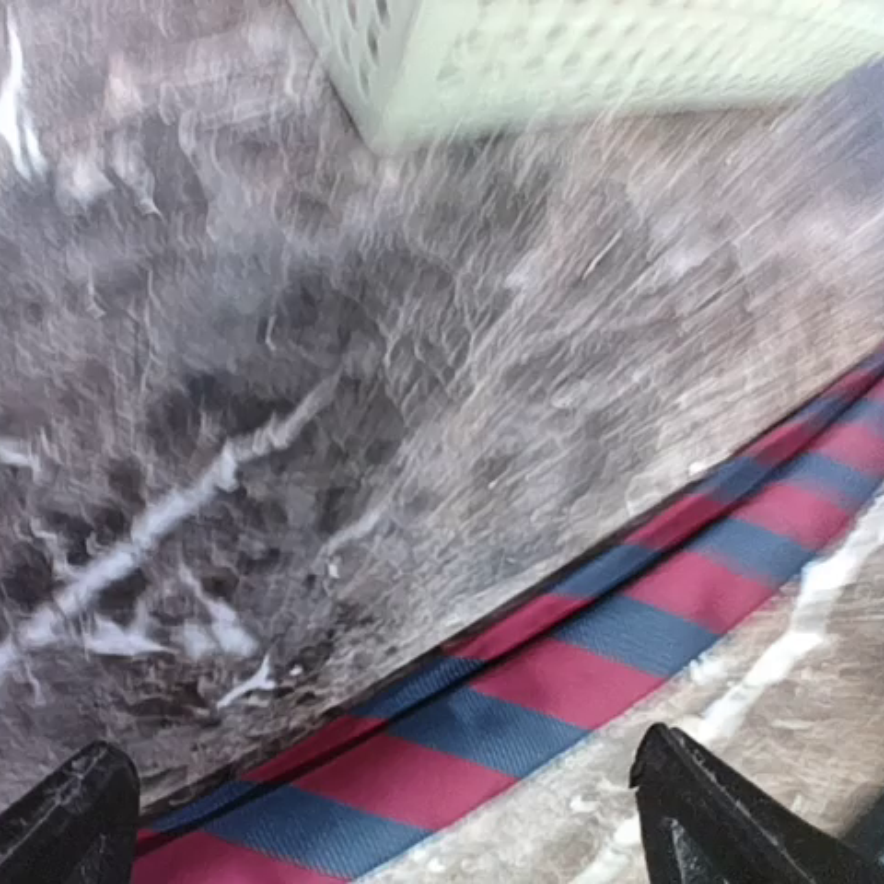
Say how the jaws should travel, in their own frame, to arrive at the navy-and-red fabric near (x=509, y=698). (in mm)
Right 34 mm / down 40 mm / forward 55 mm.

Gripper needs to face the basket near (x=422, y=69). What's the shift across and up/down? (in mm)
Right 10 mm / up 117 mm.

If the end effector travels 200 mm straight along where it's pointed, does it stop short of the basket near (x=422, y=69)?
No.

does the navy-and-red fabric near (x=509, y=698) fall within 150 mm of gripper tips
Yes.

